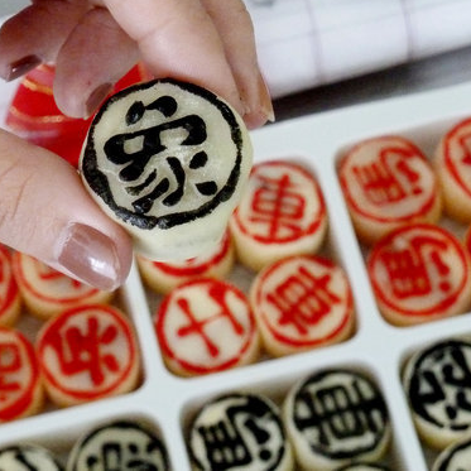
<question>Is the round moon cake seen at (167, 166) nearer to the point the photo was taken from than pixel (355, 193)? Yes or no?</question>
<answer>yes</answer>
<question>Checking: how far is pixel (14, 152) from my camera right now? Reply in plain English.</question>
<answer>Pixel (14, 152) appears at a camera distance of 25.6 cm.</answer>
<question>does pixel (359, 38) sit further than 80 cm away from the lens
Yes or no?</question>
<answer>no</answer>
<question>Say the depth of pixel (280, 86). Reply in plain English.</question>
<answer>The distance between the lens and pixel (280, 86) is 35.8 cm.</answer>
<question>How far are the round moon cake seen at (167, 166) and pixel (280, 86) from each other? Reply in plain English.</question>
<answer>Going straight from the round moon cake seen at (167, 166) to pixel (280, 86) covers 9.9 cm.</answer>
